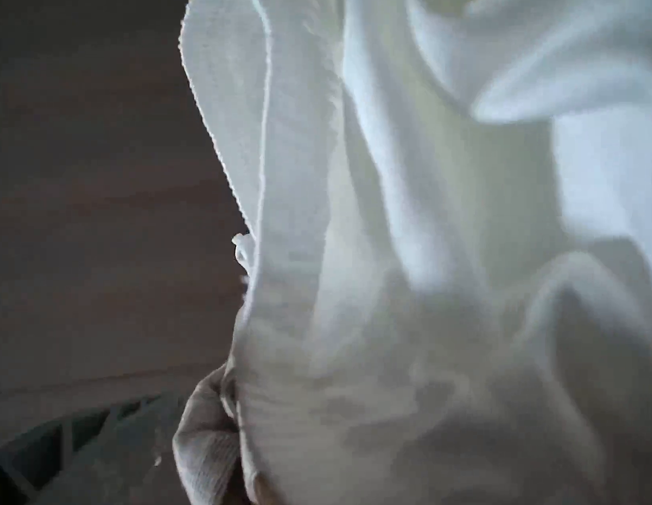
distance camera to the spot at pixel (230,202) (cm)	88
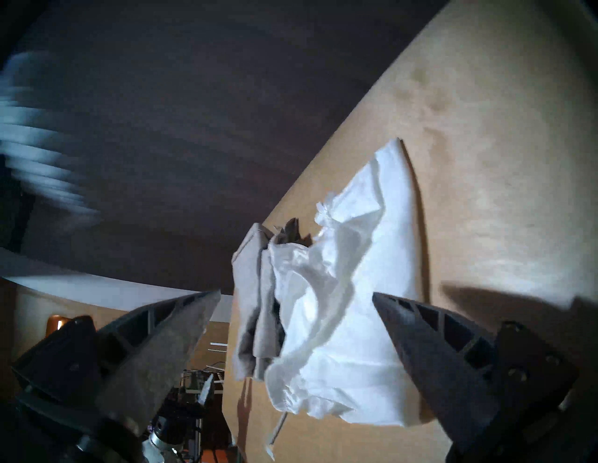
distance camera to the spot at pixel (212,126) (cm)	39
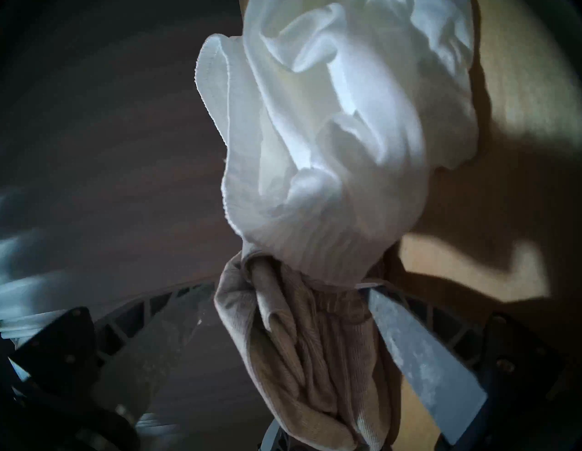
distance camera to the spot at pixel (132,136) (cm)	72
